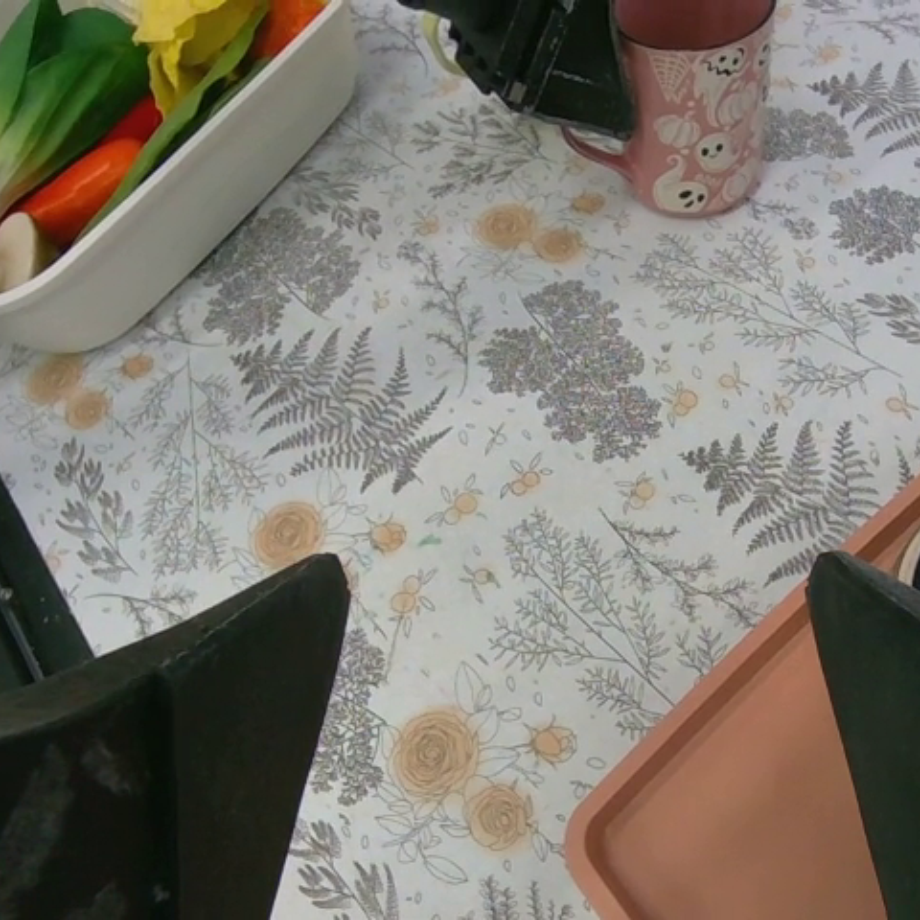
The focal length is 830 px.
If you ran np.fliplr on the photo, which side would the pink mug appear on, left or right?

left

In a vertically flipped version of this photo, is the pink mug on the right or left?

right

